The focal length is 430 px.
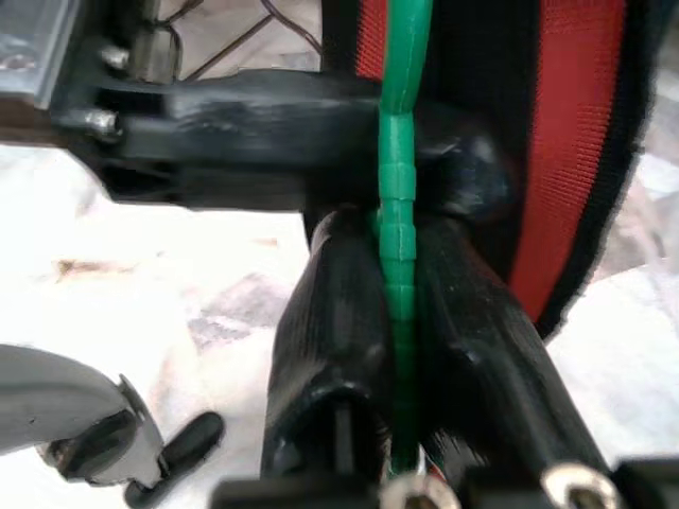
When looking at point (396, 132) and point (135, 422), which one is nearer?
point (396, 132)

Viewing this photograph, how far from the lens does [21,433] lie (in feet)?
1.155

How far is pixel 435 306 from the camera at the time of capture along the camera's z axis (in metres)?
0.061

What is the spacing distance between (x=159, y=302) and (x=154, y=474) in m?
0.362

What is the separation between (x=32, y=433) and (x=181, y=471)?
0.385 meters

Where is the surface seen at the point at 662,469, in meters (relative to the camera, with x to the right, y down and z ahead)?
(0.046, 0.031, 0.062)

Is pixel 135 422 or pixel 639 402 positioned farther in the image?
pixel 639 402

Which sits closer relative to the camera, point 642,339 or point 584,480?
point 584,480

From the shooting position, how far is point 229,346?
0.844 meters

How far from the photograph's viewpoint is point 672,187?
0.985 meters

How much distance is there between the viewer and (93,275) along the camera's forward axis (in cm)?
93.1

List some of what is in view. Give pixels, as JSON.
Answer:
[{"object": "ribbed green wire", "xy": [398, 243]}]

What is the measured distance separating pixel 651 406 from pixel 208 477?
799 millimetres

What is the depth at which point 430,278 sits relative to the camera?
6.3 cm

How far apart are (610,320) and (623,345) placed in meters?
0.050

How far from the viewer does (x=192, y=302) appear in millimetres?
891

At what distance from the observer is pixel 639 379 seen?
0.800m

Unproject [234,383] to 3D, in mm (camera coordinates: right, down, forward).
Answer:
(-199, 246, 805)
